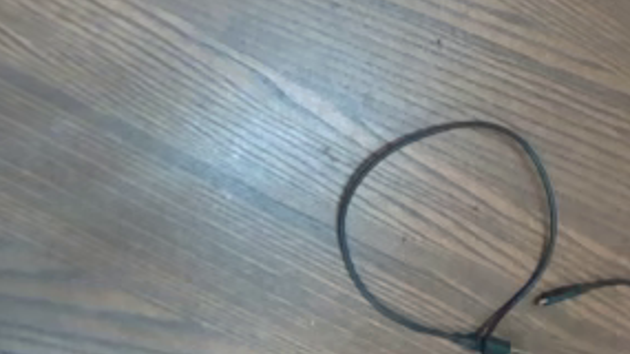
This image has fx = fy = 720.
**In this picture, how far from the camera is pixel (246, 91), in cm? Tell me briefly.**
The distance between the lens and pixel (246, 91) is 46.0 cm.

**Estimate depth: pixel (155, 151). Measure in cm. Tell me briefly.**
Pixel (155, 151) appears at a camera distance of 44.9 cm.

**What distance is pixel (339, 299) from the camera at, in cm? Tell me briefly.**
Pixel (339, 299) sits 47.9 cm from the camera.

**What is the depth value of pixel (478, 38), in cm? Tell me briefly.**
From the lens, pixel (478, 38) is about 49.6 cm away.

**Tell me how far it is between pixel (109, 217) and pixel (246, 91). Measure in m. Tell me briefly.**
The distance from pixel (109, 217) to pixel (246, 91) is 0.114 m.

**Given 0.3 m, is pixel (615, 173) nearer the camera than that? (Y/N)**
N

